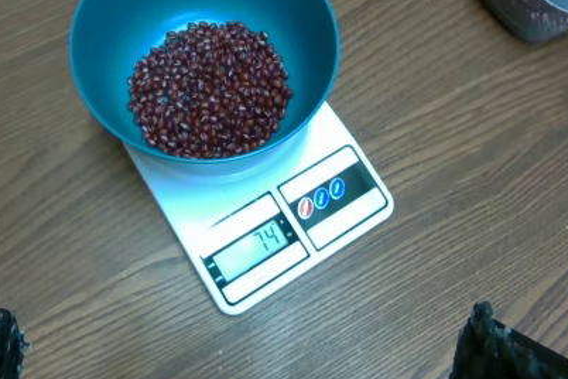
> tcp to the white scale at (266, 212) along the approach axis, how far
21.6 cm
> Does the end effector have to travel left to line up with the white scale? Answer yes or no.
no
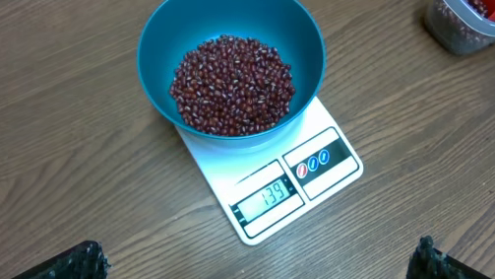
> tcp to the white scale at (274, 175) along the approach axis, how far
21.6 cm
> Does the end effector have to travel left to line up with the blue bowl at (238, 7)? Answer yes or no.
yes
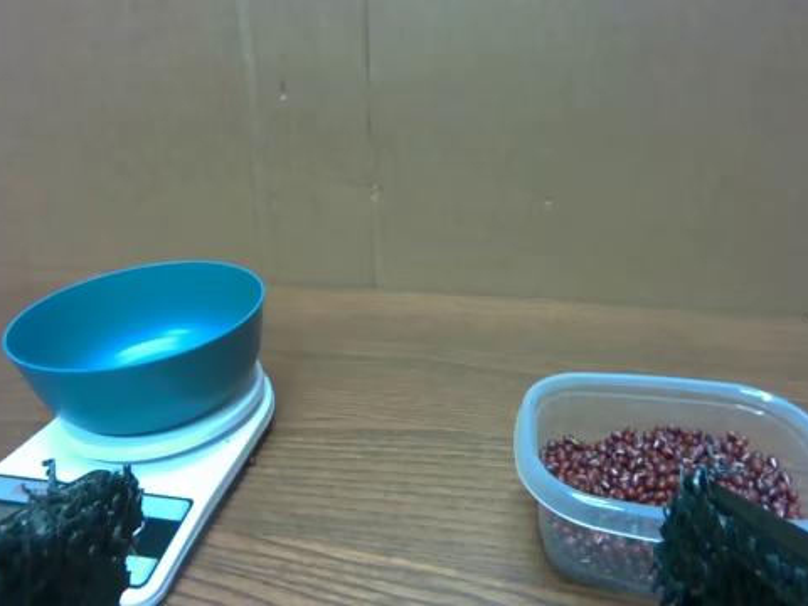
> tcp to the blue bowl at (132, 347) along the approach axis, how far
31.1 cm
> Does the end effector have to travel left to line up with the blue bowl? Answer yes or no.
yes
